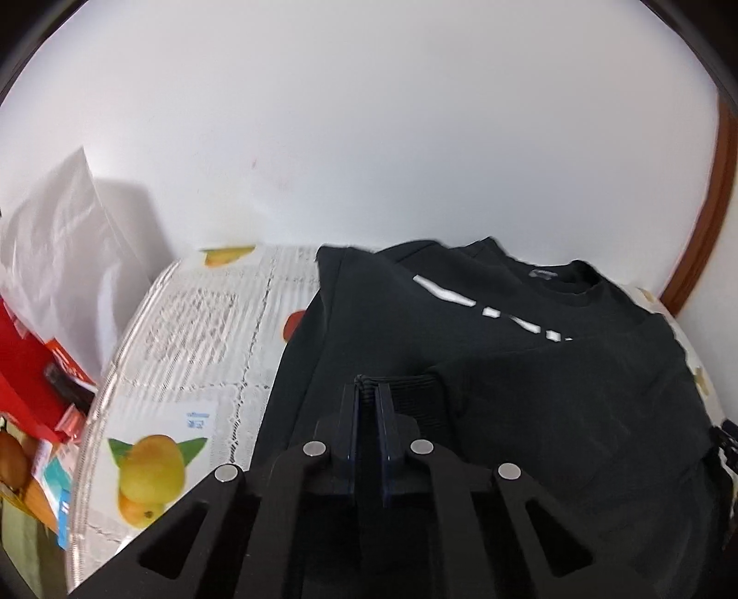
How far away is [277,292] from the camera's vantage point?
0.239 metres

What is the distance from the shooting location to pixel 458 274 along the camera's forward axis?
0.823 ft

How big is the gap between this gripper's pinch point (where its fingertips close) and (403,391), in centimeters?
2.1

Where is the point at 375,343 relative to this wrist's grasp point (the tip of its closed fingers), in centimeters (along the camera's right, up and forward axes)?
(0.5, 1.8, 4.3)

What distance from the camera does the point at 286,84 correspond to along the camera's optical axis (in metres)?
0.186

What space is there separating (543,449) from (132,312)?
0.413 meters

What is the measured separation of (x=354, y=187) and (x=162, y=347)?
0.231 m

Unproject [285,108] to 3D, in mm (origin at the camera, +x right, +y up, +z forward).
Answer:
(-76, 192, 202)

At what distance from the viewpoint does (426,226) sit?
11.81 inches

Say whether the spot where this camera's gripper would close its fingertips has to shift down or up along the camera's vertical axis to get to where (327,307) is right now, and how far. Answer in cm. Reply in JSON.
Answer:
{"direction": "up", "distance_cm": 4.1}

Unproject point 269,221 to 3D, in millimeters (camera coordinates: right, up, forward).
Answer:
(-106, 102, 280)

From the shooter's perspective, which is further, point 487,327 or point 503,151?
point 503,151

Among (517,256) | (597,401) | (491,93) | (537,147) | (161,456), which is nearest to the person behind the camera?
(161,456)

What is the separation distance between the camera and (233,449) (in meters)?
0.140

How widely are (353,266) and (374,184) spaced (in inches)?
4.33

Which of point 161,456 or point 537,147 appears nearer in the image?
point 161,456

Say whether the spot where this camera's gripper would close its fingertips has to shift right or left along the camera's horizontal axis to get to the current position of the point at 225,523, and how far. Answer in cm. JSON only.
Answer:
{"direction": "left", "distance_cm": 3.4}

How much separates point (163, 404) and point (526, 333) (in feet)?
0.930

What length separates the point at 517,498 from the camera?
0.178 feet

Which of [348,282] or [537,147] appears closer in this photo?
[348,282]

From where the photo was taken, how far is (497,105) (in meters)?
0.205

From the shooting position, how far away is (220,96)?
7.11 inches

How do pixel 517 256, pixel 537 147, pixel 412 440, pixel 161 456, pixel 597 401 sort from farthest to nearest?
pixel 517 256
pixel 537 147
pixel 597 401
pixel 161 456
pixel 412 440

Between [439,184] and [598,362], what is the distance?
23.9 centimetres

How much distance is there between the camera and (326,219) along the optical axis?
0.286 meters

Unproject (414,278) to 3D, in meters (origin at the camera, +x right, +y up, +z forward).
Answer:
(0.039, 0.032, 0.232)

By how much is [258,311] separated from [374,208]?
0.159m
